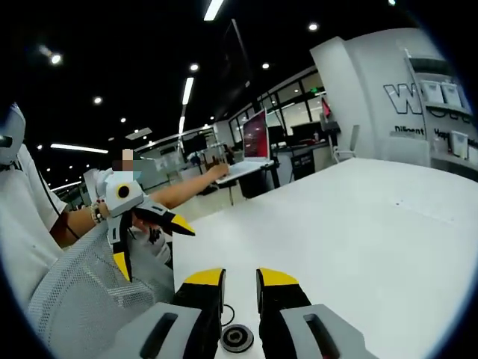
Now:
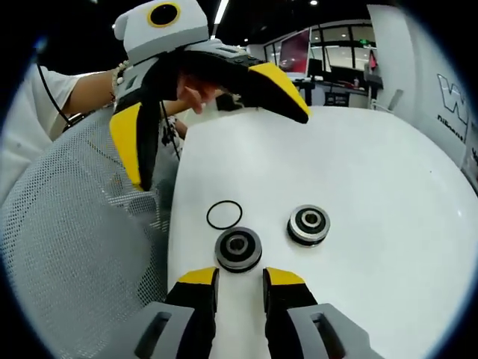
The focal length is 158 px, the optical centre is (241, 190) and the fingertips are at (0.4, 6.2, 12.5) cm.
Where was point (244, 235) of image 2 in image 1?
[239, 330]
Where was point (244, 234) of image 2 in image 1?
[239, 329]
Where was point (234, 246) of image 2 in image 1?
[233, 337]
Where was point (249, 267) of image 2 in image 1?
[246, 349]
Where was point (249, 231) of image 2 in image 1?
[242, 326]
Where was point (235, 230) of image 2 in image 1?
[232, 327]
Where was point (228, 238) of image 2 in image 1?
[228, 332]
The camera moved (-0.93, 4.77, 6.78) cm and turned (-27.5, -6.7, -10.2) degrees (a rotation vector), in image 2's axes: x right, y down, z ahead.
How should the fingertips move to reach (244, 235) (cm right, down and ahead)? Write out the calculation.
Match in image 1: (239, 330)
Lens distortion: too large to triangulate
Depth by eye ≈ 13.9 cm
Right of the camera = (x − centre x) × depth ÷ focal length = (244 − 241) × 13.9 ÷ 158 = 0.3 cm
Down from the camera = (y − centre y) × depth ÷ focal length = (235 − 190) × 13.9 ÷ 158 = 4.0 cm
From the fingertips = (right, down, depth) − fingertips = (0.3, 4.0, 13.9) − (0.4, 6.2, 12.5) = (-0.1, -2.2, 1.4) cm
Is that point where the fingertips would close? no
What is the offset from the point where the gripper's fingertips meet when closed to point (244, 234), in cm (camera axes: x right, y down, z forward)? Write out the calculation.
Match in image 1: (239, 329)
Lens distortion: too large to triangulate
Depth by eye ≈ 14.0 cm
Right of the camera = (x − centre x) × depth ÷ focal length = (244 − 241) × 14.0 ÷ 158 = 0.3 cm
Down from the camera = (y − centre y) × depth ÷ focal length = (234 − 190) × 14.0 ÷ 158 = 3.9 cm
From the fingertips = (right, down, depth) − fingertips = (0.3, 3.9, 14.0) − (0.4, 6.2, 12.5) = (-0.1, -2.3, 1.5) cm
Is that point where the fingertips would close? no
